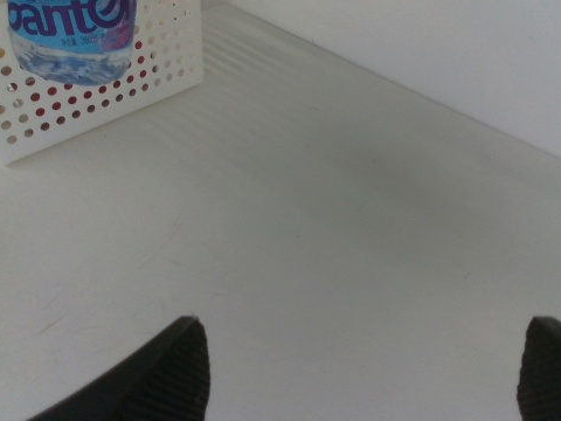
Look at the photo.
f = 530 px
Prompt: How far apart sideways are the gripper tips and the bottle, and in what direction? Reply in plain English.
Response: To line the gripper up with the bottle, it needs to move 20.1 cm to the left.

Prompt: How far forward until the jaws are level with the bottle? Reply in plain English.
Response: The approach-axis offset between the TCP and the bottle is 30.2 cm.

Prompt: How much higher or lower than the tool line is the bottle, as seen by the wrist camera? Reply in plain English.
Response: In the wrist camera image, the vertical offset of the bottle from the gripper's pointing line is 5.7 cm up.

